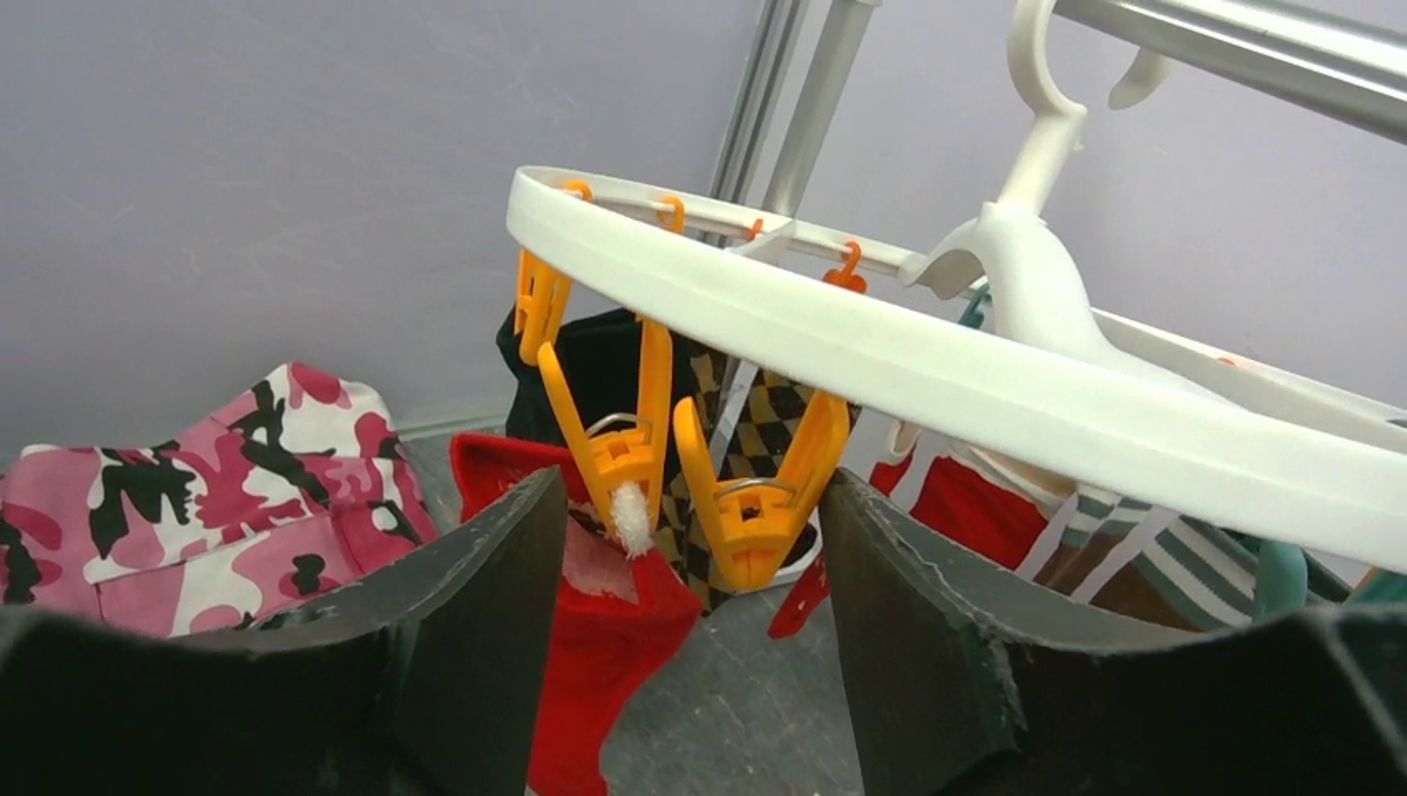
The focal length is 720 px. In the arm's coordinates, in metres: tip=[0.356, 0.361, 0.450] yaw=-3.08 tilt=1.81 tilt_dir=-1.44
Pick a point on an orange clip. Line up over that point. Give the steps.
Orange clip: pixel (749, 509)
Spot straight below the gripper: (692, 480)
Offset right in the picture ≈ 0.011 m
Offset up in the picture ≈ -0.010 m
Picture right, in the arm's axes = (cos(yaw), sin(yaw)) = (cos(-3.08), sin(-3.08)) = (-0.998, -0.062)
Picture up, in the arm's axes = (-sin(yaw), cos(yaw)) = (0.062, -0.998)
Move = offset right × picture right + offset up × picture up = 0.011 × (-0.998, -0.062) + (-0.010) × (0.062, -0.998) = (-0.012, 0.009) m
Goal = tip + move = (0.356, 0.361) + (-0.012, 0.009) = (0.344, 0.370) m
Distance to move = √((-0.012)² + 0.009²) = 0.015 m
Lined up already (within 0.02 m)? 0.015 < 0.02, so yes
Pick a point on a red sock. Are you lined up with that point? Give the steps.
Red sock: pixel (608, 655)
Spot straight below the gripper: (692, 480)
Offset right in the picture ≈ 0.002 m
Offset up in the picture ≈ 0.032 m, ignoring height (the point only appears below the landing spot because of the viewpoint)
Picture right, in the arm's axes = (cos(yaw), sin(yaw)) = (cos(-3.08), sin(-3.08)) = (-0.998, -0.062)
Picture up, in the arm's axes = (-sin(yaw), cos(yaw)) = (0.062, -0.998)
Move = offset right × picture right + offset up × picture up = 0.002 × (-0.998, -0.062) + 0.032 × (0.062, -0.998) = (0.000, -0.032) m
Goal = tip + move = (0.356, 0.361) + (0.000, -0.032) = (0.356, 0.329) m
Distance to move = √(0.000² + (-0.032)²) = 0.032 m
Lined up (within 0.02 m)? 0.032 ≥ 0.02, so no
